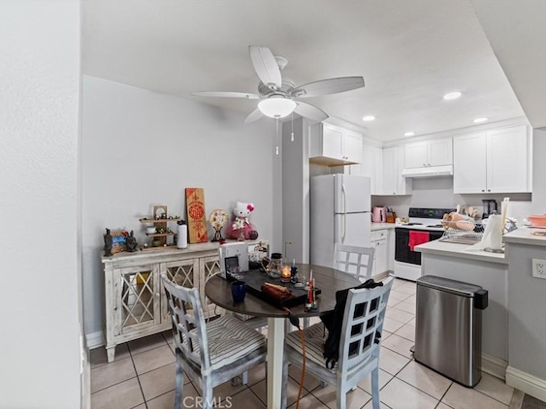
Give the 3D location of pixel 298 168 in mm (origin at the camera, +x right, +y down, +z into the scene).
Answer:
(344, -491, 3486)

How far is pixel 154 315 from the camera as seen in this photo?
2.38 m

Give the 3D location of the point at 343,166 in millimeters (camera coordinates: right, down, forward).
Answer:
(1121, -606, 4070)

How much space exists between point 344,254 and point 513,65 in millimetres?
2491

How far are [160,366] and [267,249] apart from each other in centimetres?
148

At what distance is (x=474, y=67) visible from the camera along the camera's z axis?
2.09 metres

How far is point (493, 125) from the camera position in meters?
3.64

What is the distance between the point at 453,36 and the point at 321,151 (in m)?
1.82

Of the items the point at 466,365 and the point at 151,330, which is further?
the point at 151,330

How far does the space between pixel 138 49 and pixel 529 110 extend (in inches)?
120

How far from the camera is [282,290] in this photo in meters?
1.50

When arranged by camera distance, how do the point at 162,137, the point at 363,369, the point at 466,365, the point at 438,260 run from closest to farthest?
the point at 363,369, the point at 466,365, the point at 438,260, the point at 162,137

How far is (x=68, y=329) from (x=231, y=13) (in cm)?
171

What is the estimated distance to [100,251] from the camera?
95.6 inches

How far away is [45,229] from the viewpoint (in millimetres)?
525

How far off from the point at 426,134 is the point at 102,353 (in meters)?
5.16

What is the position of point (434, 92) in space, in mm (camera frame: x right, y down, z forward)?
(1660, -1147, 2624)

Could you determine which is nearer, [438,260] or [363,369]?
[363,369]

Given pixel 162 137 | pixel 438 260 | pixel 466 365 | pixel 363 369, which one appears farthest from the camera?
pixel 162 137

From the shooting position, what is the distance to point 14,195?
1.65 feet

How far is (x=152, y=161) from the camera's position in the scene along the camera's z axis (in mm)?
2694

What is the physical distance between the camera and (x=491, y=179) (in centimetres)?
369

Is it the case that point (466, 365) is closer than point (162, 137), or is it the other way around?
point (466, 365)
